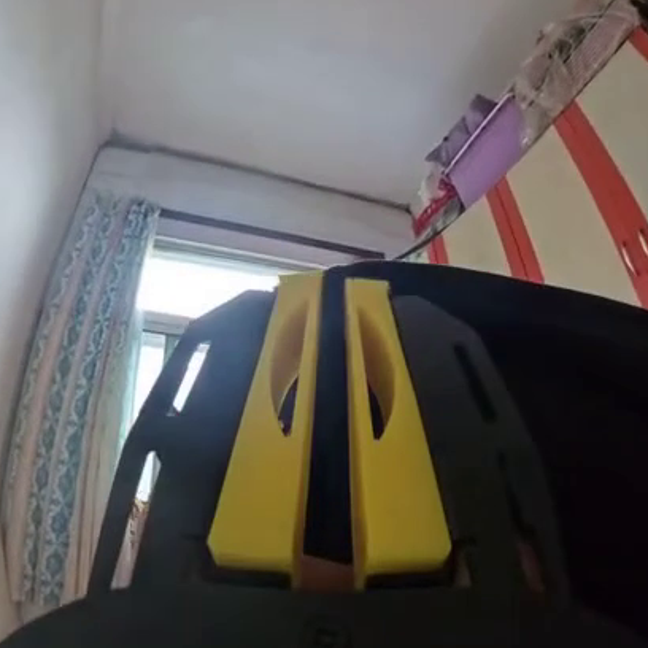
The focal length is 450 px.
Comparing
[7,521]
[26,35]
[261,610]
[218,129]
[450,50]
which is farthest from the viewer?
[218,129]

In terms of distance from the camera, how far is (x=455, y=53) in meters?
2.38

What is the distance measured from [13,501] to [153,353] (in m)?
1.37

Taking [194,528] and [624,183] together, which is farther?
[624,183]

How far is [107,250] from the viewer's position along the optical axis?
2798 mm

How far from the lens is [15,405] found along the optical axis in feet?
7.29

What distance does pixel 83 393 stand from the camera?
2370 millimetres

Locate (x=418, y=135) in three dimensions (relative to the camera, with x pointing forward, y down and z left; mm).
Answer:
(3027, -1365, -689)

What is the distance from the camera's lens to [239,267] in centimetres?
336.5

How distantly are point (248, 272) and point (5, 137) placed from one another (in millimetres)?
2015

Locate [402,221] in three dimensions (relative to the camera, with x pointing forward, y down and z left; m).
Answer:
(3.684, -0.867, -0.668)

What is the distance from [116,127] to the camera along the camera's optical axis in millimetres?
3014

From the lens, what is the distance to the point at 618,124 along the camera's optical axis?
1539 mm

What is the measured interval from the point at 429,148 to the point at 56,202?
8.662ft

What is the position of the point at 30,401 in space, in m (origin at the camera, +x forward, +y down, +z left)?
(2.227, 0.459, 1.675)

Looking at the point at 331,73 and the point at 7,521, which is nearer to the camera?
the point at 7,521

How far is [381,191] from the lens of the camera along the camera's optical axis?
3599mm

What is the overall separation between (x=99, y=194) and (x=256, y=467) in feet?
11.26

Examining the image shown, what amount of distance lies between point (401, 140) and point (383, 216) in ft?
2.38

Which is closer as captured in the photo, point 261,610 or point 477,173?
point 261,610

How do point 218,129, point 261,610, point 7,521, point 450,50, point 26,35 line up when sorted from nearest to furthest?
point 261,610 → point 26,35 → point 7,521 → point 450,50 → point 218,129

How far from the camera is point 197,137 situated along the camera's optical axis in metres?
3.12

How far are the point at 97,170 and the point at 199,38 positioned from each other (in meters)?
1.31
